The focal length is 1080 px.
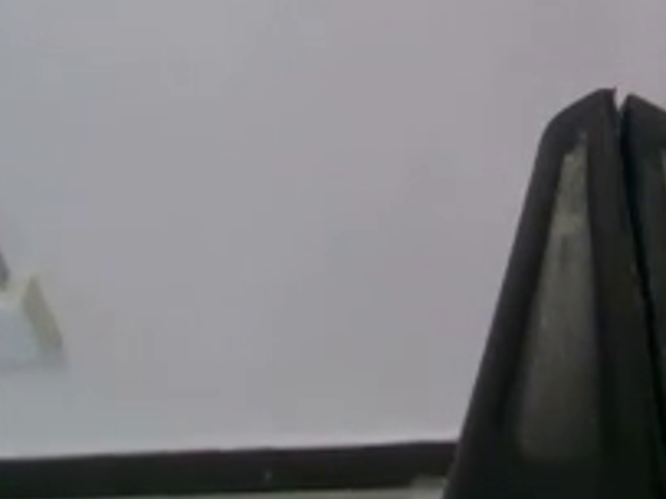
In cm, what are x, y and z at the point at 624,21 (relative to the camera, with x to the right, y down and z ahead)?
(16.8, -13.3, 60.4)

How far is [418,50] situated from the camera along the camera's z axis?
635mm

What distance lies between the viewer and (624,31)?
609mm

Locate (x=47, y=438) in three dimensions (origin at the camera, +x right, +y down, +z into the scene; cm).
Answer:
(-22.1, 14.7, 91.5)

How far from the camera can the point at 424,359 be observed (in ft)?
2.695

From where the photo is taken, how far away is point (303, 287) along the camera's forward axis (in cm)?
77.7

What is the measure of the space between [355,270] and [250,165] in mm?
112

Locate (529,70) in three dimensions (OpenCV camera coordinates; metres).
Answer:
(0.117, -0.108, 0.634)

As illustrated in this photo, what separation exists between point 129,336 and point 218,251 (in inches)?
4.49

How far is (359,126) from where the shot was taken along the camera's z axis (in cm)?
67.6

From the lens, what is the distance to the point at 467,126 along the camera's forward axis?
668 millimetres

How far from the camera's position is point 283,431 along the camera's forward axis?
0.892m

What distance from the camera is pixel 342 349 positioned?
32.24 inches

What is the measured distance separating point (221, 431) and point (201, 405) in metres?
0.035

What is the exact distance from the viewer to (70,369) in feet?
2.809
